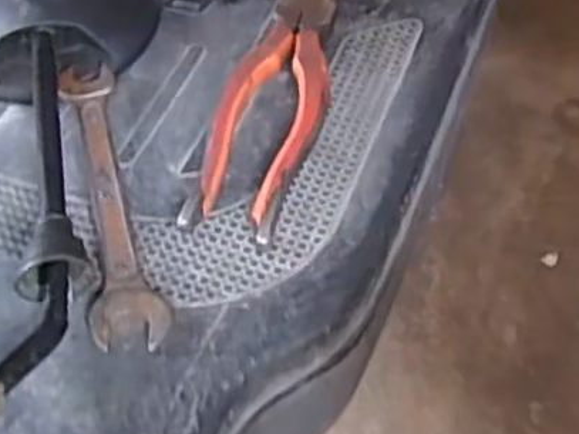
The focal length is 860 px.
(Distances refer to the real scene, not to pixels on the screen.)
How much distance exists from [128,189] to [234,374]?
0.320ft

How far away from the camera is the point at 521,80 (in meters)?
0.803

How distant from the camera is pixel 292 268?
331mm

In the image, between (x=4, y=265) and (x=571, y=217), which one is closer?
(x=4, y=265)

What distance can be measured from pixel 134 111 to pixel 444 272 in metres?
0.363

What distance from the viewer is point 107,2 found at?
394mm

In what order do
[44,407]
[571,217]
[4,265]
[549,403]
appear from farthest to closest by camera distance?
[571,217]
[549,403]
[4,265]
[44,407]

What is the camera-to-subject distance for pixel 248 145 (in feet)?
1.223

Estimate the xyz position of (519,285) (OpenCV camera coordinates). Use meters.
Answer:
(0.176, 0.052, 0.666)

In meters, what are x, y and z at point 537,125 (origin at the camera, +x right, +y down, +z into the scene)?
(0.216, -0.080, 0.755)

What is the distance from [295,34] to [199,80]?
0.049 metres

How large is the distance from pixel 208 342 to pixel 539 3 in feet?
2.166

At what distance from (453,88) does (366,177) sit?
8.2 cm

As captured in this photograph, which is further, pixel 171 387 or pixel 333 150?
pixel 333 150

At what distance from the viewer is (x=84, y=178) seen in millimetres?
357

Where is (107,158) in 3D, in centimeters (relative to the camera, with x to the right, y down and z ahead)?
(-7.5, -2.4, 35.0)

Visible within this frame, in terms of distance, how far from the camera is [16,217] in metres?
0.342

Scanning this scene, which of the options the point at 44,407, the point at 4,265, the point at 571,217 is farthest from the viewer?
the point at 571,217

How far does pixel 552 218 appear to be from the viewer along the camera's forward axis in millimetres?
706

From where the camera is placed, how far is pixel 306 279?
328mm

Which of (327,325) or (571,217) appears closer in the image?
(327,325)

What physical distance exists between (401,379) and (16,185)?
0.366 meters

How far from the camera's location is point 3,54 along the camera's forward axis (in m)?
0.383
